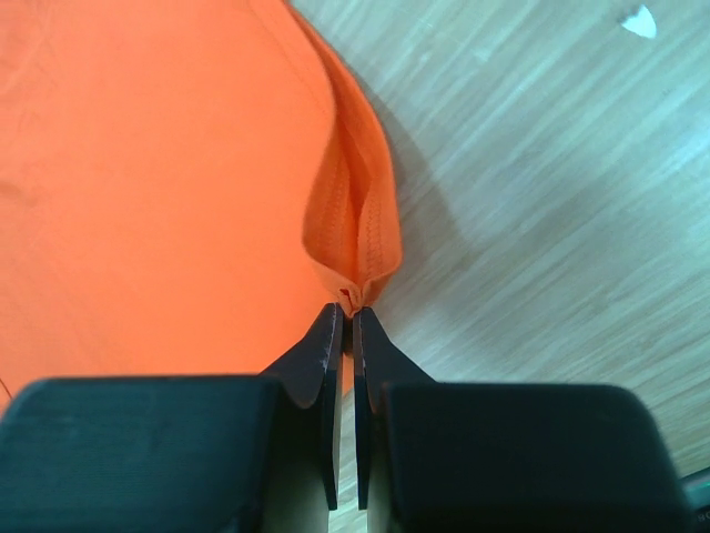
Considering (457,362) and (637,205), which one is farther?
(457,362)

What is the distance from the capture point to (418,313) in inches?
8.74

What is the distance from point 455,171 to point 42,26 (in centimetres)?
33.2

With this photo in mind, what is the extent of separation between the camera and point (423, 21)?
196mm

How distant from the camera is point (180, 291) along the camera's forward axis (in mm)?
301

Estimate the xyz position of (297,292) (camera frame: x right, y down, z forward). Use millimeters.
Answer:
(-34, 16, 254)

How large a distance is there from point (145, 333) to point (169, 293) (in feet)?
0.149

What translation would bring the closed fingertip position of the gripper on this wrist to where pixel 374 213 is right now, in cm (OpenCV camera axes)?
(1.1, -4.2, 5.1)

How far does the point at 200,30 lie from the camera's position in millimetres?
255

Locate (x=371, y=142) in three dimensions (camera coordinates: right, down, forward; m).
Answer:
(0.007, -0.059, 0.208)

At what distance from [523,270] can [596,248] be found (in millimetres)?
31

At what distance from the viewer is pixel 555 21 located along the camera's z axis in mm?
173

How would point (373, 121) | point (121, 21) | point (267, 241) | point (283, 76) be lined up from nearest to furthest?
point (373, 121), point (283, 76), point (267, 241), point (121, 21)

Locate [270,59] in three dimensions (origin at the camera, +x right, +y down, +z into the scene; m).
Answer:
(-0.047, -0.113, 0.236)

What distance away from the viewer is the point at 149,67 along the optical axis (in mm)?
278

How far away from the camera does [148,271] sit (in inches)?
12.32

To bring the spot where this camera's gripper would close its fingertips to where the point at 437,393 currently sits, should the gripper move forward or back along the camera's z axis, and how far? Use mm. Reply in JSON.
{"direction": "back", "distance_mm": 113}

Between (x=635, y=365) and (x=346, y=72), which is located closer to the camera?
(x=635, y=365)

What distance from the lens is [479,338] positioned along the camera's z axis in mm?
210

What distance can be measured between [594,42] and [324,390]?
17.1 centimetres

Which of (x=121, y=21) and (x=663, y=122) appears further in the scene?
(x=121, y=21)

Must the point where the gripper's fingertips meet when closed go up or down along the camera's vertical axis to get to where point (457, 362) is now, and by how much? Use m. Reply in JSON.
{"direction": "down", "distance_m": 0.030}

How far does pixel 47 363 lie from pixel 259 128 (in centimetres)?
32.8

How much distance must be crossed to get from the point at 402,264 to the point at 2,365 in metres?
0.459

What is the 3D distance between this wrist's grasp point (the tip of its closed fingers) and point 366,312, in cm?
1.7

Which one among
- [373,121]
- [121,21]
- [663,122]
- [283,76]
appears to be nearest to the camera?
[663,122]

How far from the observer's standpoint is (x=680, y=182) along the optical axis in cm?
16.3
